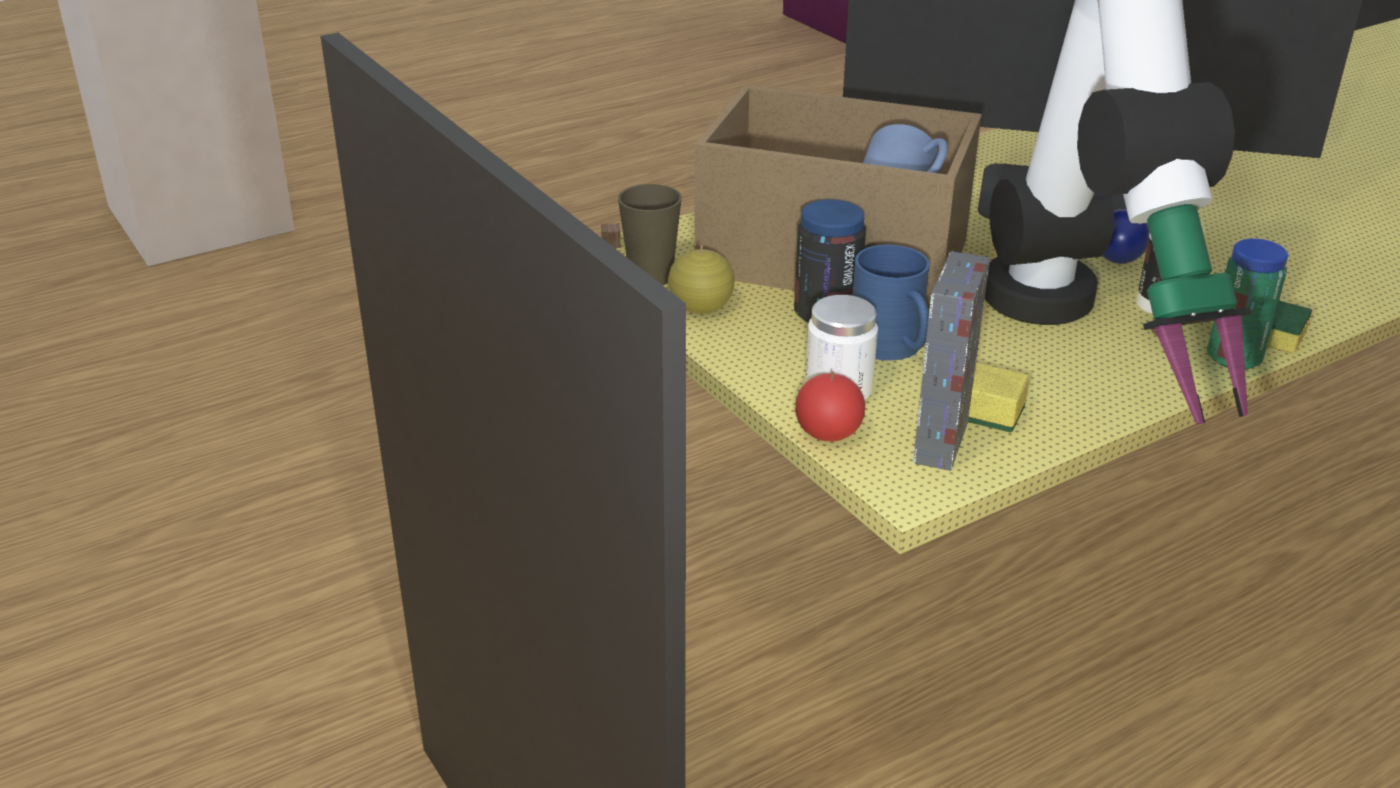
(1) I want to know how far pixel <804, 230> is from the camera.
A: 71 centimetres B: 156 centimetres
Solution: B
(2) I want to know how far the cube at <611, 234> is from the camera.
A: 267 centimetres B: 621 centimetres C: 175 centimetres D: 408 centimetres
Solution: C
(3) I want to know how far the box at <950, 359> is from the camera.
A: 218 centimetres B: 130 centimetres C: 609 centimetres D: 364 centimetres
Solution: B
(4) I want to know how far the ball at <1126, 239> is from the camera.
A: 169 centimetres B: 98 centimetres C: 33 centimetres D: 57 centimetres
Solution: A
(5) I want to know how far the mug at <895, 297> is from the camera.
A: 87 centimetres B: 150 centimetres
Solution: B
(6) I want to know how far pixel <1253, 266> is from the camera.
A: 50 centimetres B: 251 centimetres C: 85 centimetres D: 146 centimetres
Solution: D
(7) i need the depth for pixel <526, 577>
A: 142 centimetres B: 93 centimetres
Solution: A
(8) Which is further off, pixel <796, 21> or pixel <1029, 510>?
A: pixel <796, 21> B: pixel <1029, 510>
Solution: A
